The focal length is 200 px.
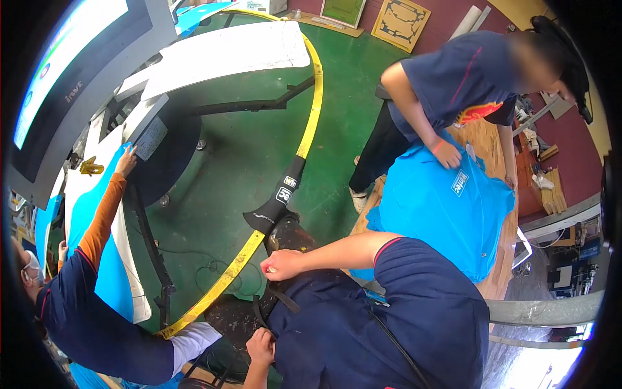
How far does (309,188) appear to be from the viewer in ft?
4.697

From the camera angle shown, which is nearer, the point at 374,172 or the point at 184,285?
the point at 374,172

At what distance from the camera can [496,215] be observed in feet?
1.902

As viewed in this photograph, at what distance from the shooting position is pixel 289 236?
642mm

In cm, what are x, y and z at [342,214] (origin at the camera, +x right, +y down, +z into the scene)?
(20.9, 10.6, 143.8)

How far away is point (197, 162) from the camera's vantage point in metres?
1.352

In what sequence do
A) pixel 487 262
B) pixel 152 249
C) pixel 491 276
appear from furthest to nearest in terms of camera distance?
pixel 152 249 > pixel 491 276 > pixel 487 262

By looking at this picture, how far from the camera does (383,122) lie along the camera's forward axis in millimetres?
716

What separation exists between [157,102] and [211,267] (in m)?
1.075

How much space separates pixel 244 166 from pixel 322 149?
0.634 meters

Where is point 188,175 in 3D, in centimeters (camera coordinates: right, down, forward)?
(-98.7, -19.5, 133.3)

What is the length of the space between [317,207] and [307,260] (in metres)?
0.917

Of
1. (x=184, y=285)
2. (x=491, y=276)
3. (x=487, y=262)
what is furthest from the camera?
(x=184, y=285)

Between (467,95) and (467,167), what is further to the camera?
(467,167)

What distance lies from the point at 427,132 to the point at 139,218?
1.416 meters

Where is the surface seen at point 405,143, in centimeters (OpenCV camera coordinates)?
(34.0, -21.1, 66.4)

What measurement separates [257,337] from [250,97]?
194.4 centimetres

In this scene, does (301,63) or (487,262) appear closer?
(487,262)

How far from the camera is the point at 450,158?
1.764 ft

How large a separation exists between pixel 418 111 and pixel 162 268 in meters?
1.285

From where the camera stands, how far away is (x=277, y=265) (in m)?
0.523

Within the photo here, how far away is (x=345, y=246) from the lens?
435 mm

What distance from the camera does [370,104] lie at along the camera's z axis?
180.0cm
